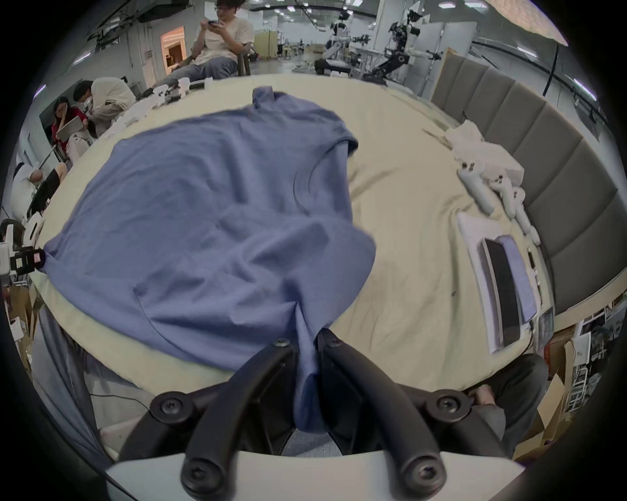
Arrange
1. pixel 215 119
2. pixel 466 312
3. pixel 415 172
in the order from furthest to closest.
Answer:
pixel 215 119 > pixel 415 172 > pixel 466 312

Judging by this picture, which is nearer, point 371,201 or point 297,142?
point 371,201

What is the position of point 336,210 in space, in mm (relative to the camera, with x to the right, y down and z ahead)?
(26, -47, 212)

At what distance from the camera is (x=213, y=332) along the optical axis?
13.2 cm

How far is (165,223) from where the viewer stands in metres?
0.184

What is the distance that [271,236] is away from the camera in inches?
6.82

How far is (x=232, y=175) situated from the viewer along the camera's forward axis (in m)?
0.230

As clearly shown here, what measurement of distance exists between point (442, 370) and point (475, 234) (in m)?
0.216

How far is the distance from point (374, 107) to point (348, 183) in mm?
399

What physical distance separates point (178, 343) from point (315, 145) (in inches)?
12.71

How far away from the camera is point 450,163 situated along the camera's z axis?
0.318m

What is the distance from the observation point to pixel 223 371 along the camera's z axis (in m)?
0.126

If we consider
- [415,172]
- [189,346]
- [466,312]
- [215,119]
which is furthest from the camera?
[215,119]

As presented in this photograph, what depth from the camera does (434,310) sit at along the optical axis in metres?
0.166

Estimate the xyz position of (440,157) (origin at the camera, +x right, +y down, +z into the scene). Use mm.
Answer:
(288, -214, 322)

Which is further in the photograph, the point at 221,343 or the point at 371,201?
the point at 371,201

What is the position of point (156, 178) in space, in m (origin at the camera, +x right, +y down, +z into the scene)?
(-0.265, -0.123, 0.224)

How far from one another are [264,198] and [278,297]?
0.409 feet

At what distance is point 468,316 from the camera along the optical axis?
164mm

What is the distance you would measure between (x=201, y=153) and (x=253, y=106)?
0.632 feet

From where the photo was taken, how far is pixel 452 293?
0.578 ft

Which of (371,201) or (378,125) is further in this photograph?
(378,125)

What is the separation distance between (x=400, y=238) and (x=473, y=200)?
0.236 meters
